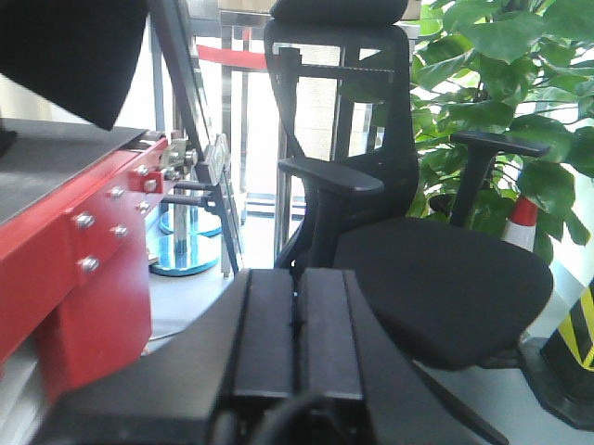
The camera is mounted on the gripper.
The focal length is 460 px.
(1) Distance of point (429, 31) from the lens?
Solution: Its depth is about 1387 mm.
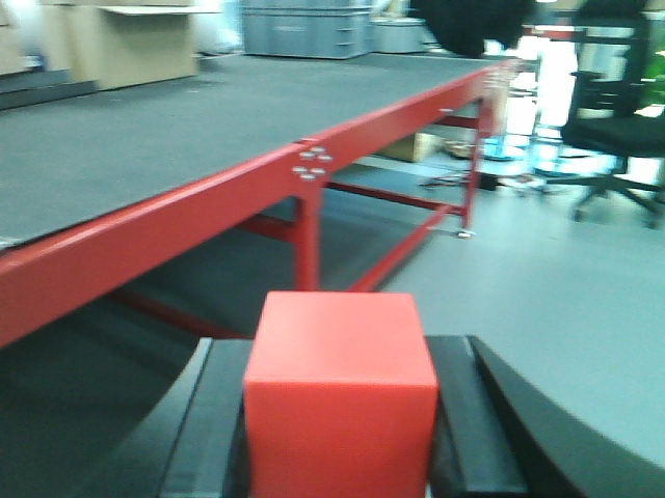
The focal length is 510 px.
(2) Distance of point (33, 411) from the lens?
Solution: Its depth is about 1640 mm.
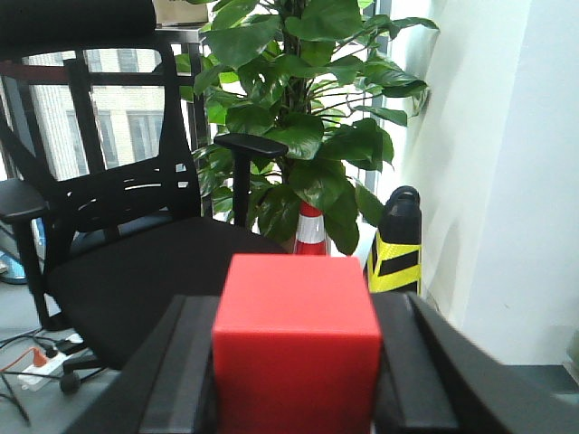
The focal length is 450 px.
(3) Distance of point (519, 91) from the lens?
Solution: Its depth is about 982 mm.
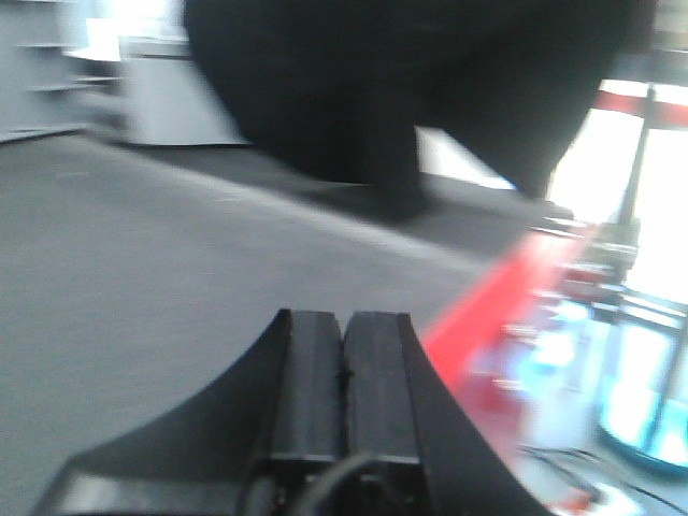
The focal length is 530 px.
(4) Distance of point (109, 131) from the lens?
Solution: Its depth is about 988 mm.
